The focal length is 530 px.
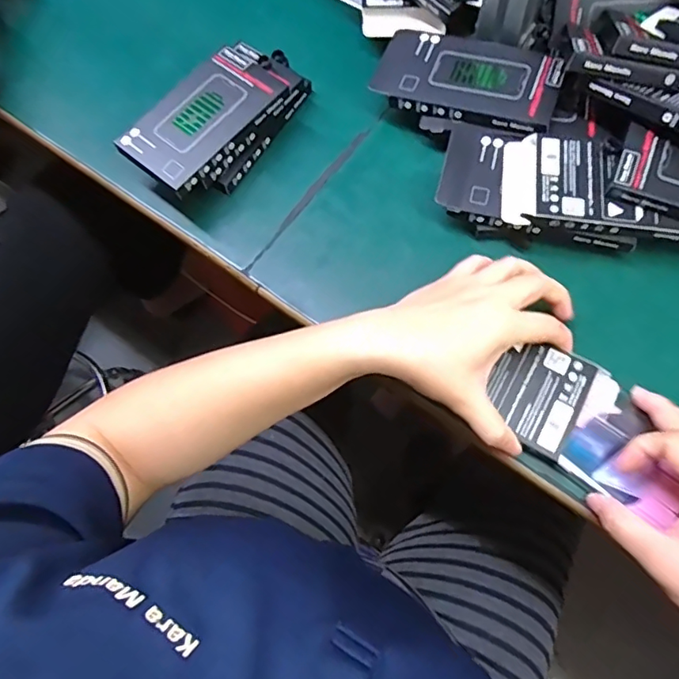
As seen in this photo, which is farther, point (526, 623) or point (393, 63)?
point (526, 623)

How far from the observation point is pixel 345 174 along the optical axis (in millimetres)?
461

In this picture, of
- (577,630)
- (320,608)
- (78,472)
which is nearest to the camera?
(320,608)

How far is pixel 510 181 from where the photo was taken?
0.408 meters

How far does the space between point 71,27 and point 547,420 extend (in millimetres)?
622

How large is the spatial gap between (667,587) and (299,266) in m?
0.329

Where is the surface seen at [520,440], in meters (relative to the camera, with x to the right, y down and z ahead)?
(0.124, 0.069, 0.356)

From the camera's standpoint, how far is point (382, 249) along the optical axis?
434 millimetres

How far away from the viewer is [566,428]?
1.163ft

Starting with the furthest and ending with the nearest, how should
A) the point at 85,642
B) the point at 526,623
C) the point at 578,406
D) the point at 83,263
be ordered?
1. the point at 83,263
2. the point at 526,623
3. the point at 578,406
4. the point at 85,642

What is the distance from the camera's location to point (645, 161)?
14.91 inches

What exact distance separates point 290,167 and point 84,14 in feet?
1.049

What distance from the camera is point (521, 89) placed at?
427mm

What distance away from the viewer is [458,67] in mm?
447

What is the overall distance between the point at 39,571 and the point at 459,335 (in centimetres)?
25.8

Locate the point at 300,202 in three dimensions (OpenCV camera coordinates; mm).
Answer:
(-33, -117, 455)

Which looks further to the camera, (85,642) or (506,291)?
(506,291)

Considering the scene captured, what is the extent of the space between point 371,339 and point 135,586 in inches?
7.40

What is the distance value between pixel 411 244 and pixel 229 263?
0.152 meters

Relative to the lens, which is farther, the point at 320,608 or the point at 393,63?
the point at 393,63

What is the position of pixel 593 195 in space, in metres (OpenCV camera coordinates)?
(0.189, -0.107, 0.386)

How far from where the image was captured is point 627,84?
0.387 metres

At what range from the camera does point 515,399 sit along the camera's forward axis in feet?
1.199
